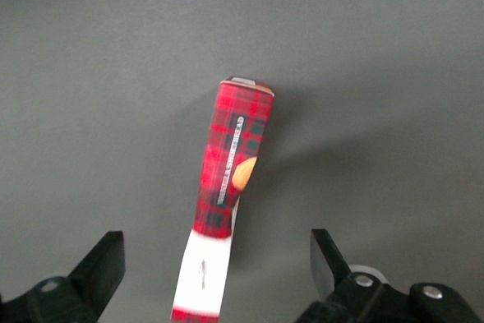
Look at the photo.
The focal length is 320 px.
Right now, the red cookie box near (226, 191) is 7.6 cm from the gripper tips.
